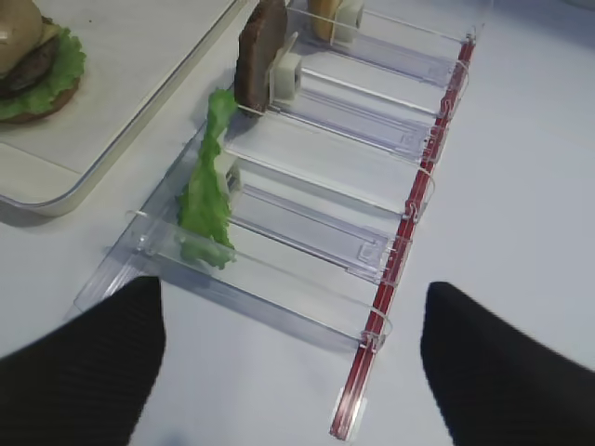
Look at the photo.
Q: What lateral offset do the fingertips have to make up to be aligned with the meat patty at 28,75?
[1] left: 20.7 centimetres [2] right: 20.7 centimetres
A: [1] left: 20.7 centimetres
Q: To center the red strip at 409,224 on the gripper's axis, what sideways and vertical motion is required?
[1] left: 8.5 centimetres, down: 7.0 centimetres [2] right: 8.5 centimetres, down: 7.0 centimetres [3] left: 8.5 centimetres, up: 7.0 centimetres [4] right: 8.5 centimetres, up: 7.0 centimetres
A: [2] right: 8.5 centimetres, down: 7.0 centimetres
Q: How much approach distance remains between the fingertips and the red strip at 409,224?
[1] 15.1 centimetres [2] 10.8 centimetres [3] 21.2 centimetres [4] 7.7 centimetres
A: [3] 21.2 centimetres
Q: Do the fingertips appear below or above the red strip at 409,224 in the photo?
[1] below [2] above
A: [1] below
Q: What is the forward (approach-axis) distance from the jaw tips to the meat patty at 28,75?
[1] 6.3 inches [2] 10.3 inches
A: [2] 10.3 inches
